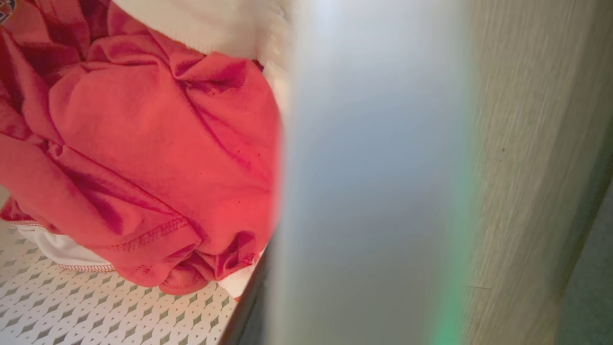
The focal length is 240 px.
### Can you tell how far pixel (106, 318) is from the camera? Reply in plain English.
About 6.4 in.

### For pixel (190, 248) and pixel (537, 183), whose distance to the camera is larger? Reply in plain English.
That would be pixel (537, 183).

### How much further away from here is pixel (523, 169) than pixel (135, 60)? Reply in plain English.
Estimated 1.2 in.

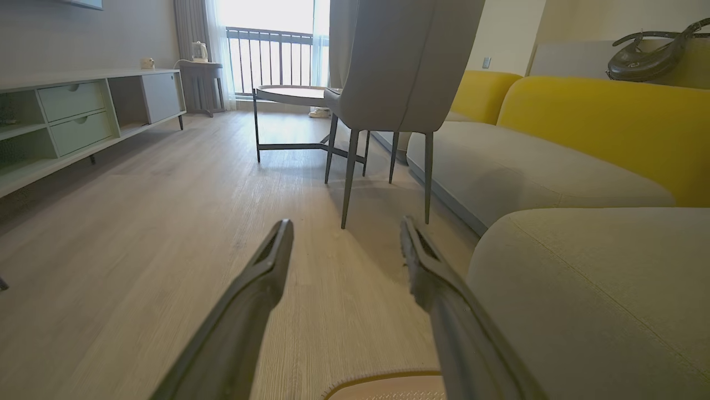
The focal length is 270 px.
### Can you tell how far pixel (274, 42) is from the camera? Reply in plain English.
About 147.8 in.

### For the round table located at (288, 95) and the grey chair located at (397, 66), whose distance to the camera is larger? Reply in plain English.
That would be the round table.

